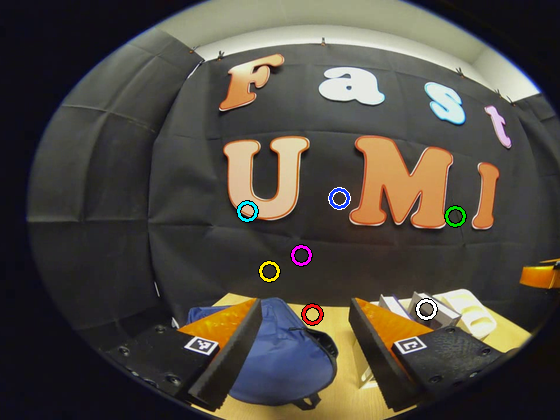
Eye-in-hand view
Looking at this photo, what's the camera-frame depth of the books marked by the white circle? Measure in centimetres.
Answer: 25.5 cm
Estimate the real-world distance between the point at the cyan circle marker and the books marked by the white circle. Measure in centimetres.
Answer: 62.7 cm
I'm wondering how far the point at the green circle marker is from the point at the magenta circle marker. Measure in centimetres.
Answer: 62.7 cm
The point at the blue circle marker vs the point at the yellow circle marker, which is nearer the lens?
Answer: The point at the blue circle marker
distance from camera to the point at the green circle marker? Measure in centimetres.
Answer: 47.2 cm
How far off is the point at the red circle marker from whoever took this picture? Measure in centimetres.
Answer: 59.6 cm
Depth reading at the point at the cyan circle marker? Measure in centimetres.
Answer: 64.7 cm
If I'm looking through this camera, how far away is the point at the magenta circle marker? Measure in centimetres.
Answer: 62.8 cm
